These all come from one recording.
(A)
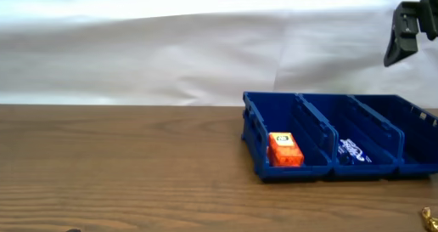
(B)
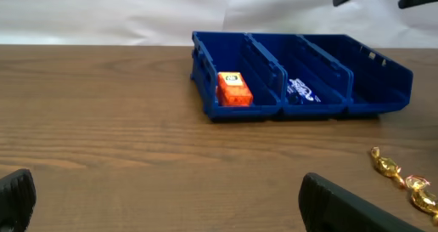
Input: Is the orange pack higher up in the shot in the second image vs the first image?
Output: Yes.
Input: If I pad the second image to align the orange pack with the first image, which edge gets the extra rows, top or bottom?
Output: Top.
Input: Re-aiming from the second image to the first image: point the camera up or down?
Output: Up.
